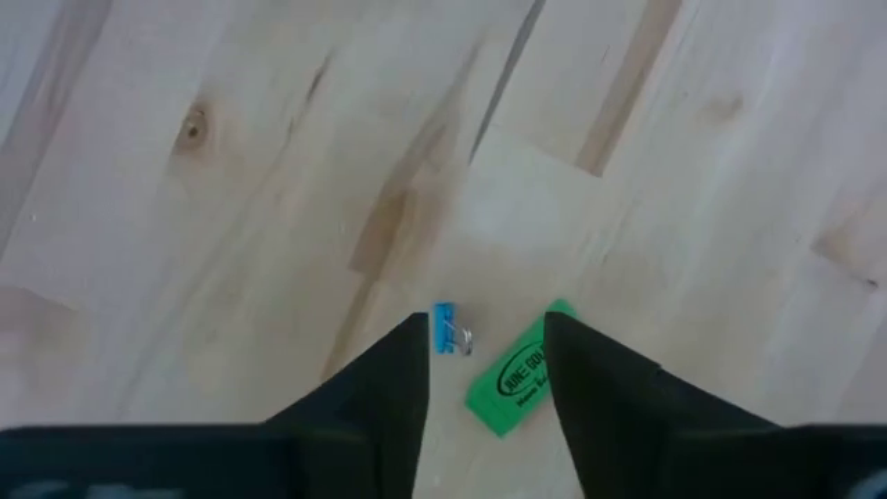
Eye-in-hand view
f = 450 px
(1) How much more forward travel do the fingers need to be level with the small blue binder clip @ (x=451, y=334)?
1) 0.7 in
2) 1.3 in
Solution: 2)
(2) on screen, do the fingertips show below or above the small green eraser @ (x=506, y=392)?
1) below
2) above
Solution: 2)
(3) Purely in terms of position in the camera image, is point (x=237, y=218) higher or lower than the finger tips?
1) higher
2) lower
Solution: 1)
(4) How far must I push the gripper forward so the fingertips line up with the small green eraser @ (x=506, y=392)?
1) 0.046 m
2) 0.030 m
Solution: 2)
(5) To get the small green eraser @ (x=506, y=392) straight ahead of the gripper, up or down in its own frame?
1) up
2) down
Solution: 2)
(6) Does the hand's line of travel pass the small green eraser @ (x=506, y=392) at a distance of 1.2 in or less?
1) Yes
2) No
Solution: 2)
